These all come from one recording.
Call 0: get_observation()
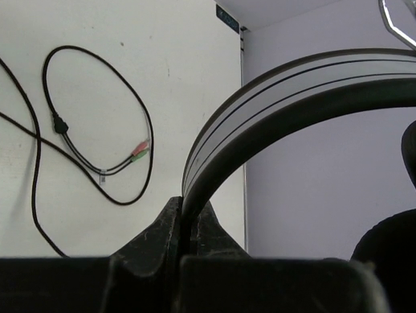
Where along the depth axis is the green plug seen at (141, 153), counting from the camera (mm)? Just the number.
531
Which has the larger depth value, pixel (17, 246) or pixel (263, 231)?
pixel (263, 231)
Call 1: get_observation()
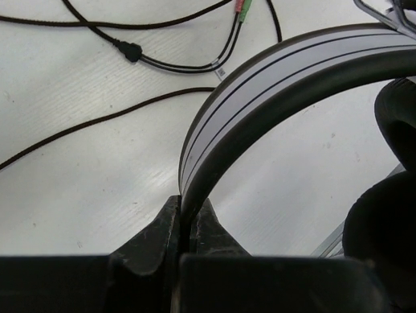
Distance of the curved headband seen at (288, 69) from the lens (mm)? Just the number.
107
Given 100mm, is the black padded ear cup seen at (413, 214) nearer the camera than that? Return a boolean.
False
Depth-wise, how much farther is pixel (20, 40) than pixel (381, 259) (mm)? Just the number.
94
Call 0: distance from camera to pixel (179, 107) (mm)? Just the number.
626
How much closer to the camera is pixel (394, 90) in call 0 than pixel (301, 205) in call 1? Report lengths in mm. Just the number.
312
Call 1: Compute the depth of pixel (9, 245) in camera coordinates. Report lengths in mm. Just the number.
279
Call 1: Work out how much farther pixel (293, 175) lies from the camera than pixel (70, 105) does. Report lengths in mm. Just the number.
99
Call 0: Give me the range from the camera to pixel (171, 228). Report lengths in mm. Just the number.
101
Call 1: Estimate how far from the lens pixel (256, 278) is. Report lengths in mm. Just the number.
33
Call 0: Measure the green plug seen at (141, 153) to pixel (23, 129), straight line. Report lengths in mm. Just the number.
190
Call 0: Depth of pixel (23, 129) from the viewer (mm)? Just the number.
381
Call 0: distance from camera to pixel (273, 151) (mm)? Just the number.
843
